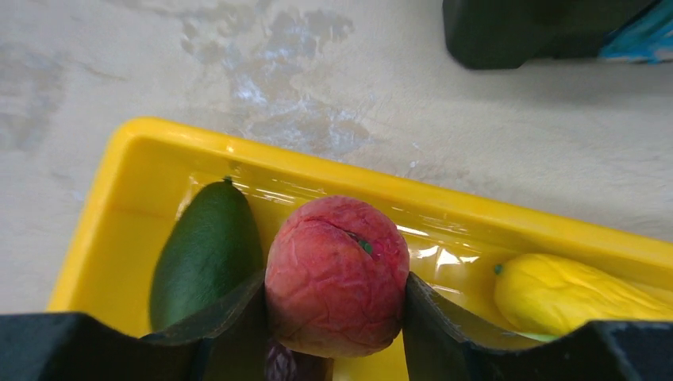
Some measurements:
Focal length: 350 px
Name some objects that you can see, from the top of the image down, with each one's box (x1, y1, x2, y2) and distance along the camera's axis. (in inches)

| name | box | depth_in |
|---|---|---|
| yellow plastic bin | [48, 118, 673, 381] | 7.6 |
| green avocado | [149, 177, 263, 331] | 6.8 |
| yellow fruit | [494, 254, 673, 336] | 6.5 |

